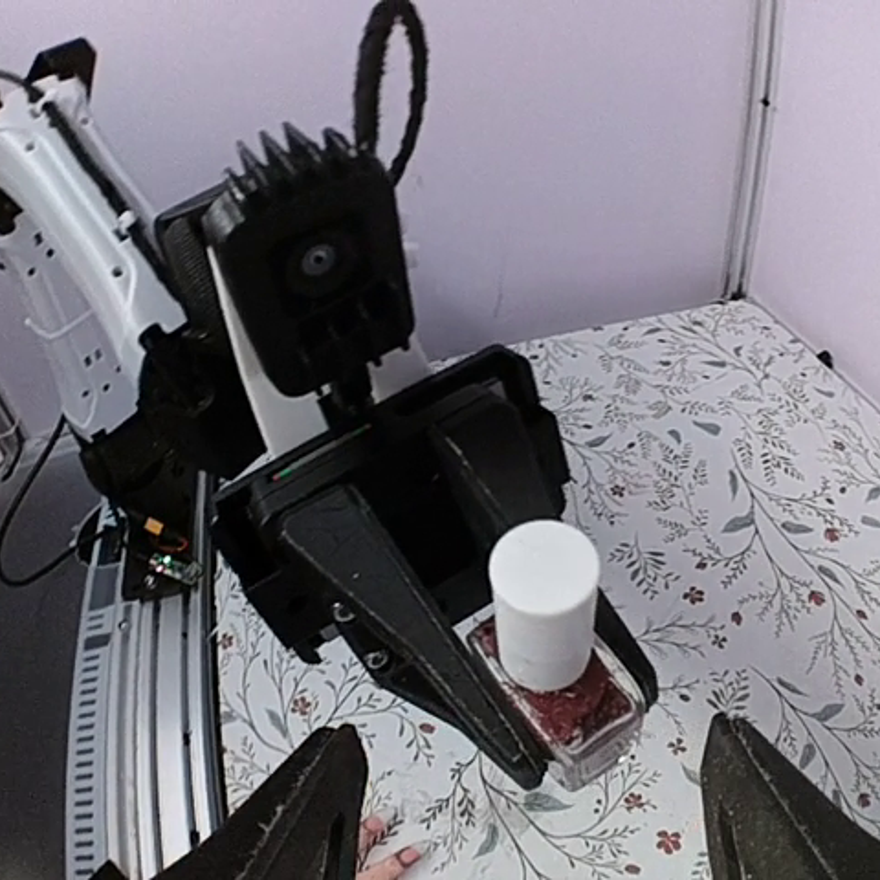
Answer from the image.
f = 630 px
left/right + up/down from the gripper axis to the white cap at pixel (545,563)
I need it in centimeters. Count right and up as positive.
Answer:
0.2, 3.3
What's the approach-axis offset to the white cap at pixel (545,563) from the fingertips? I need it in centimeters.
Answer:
0.9
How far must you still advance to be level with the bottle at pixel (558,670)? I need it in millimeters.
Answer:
10
